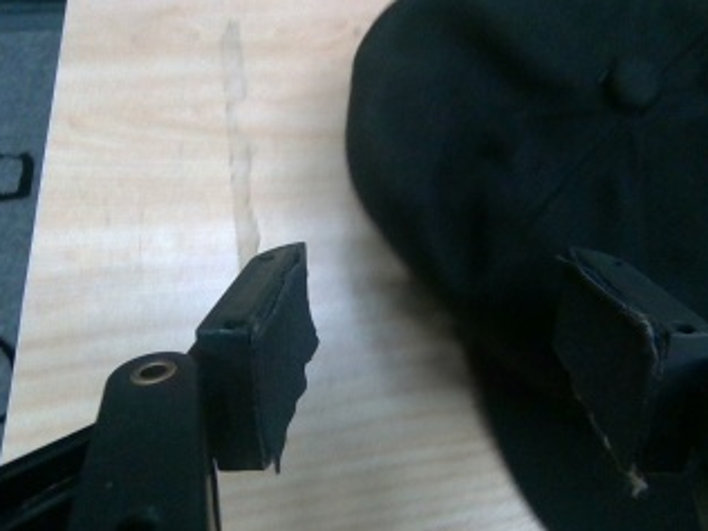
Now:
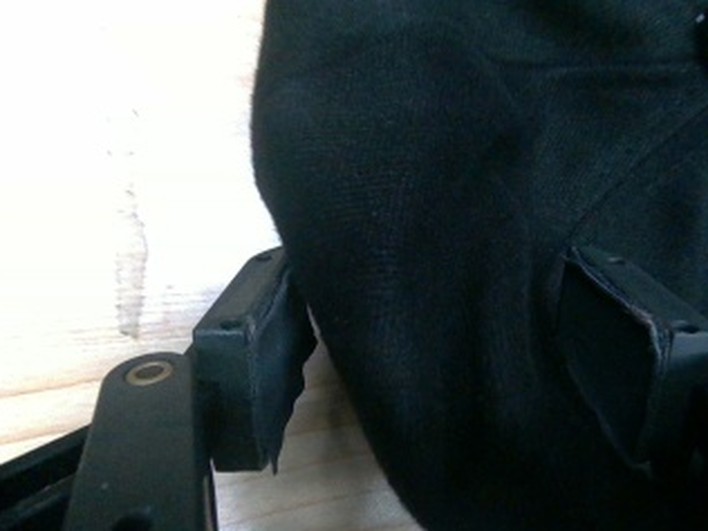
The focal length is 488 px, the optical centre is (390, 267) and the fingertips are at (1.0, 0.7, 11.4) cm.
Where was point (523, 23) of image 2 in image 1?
[500, 83]
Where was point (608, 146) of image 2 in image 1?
[558, 154]
